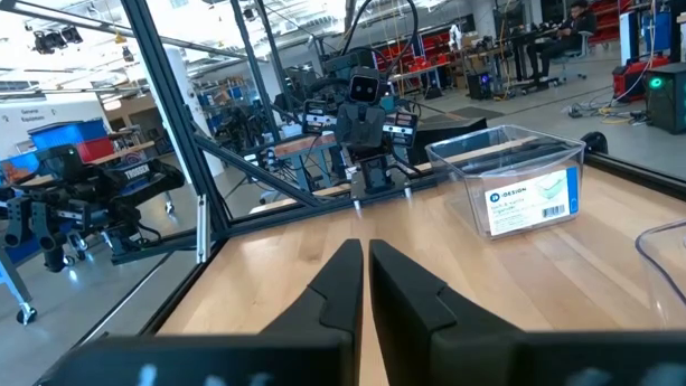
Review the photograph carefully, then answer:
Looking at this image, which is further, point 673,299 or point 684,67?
point 684,67

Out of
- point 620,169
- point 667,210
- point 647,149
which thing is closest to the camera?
point 667,210

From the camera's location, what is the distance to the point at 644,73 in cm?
357.2

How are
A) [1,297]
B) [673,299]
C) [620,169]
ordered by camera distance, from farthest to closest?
[1,297], [620,169], [673,299]

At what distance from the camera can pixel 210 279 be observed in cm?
60.7

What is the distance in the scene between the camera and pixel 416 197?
2.326 ft

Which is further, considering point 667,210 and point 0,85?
point 0,85

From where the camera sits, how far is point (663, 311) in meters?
0.30

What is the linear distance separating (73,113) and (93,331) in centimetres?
320.4

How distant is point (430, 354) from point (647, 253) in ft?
1.44

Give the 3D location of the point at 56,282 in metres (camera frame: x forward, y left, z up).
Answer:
(3.299, 2.697, -0.843)

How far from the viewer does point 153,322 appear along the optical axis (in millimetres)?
504

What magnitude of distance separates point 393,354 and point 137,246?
880mm

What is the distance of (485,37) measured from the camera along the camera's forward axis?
5.14 metres

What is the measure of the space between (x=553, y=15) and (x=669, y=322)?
619.8cm

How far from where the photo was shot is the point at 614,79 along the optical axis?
392.0cm

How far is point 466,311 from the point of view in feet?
0.21

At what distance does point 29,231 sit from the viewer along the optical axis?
71.1cm

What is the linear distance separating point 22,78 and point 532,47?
663.6cm

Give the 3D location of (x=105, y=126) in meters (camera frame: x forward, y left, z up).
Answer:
(4.100, 2.764, 0.769)

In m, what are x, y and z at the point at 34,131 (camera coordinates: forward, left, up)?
(3.301, 2.919, 0.581)

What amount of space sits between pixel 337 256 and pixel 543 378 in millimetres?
58

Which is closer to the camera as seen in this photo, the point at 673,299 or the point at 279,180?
the point at 673,299
